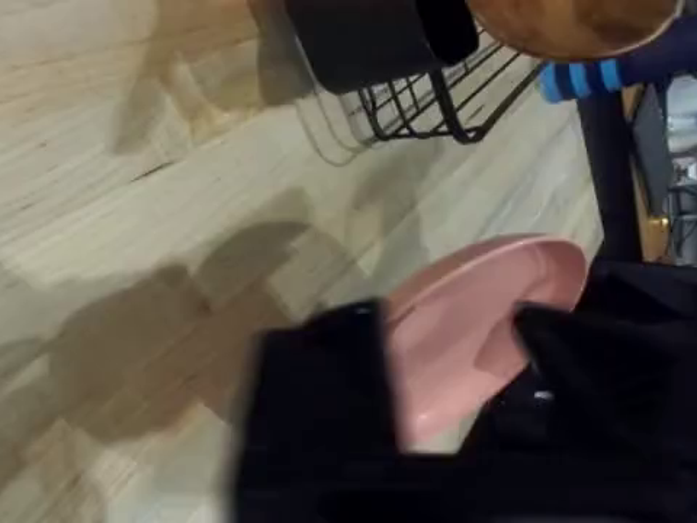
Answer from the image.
more distant: point [478, 422] or point [196, 362]:
Point [478, 422].
point [124, 254] → point [545, 143] length:
0.64 m.
nearest pick (point [481, 417], point [545, 143]):
Point [481, 417].
point [481, 414] depth estimate:
0.58 m.
sensor-to-point [124, 254] distance:
0.28 m.
range to point [205, 394]:
0.32 m.
est. distance point [196, 362] to point [481, 414]:
0.37 m.
